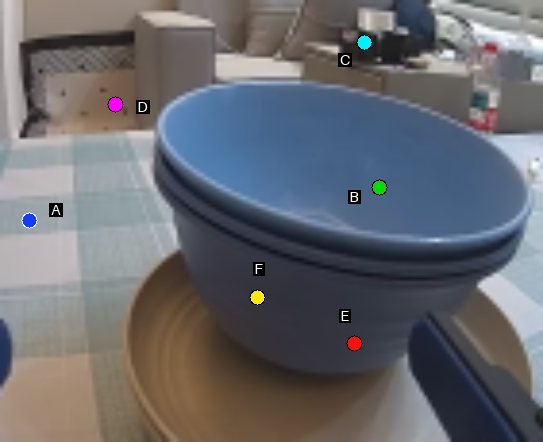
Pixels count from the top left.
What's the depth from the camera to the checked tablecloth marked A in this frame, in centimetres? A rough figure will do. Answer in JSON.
{"value_cm": 37}
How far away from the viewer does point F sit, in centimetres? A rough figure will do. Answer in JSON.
{"value_cm": 16}
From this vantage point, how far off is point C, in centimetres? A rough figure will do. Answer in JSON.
{"value_cm": 104}
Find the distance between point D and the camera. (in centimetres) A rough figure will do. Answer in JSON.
{"value_cm": 211}
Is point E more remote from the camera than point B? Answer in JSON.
{"value": false}
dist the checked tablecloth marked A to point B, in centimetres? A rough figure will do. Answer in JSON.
{"value_cm": 28}
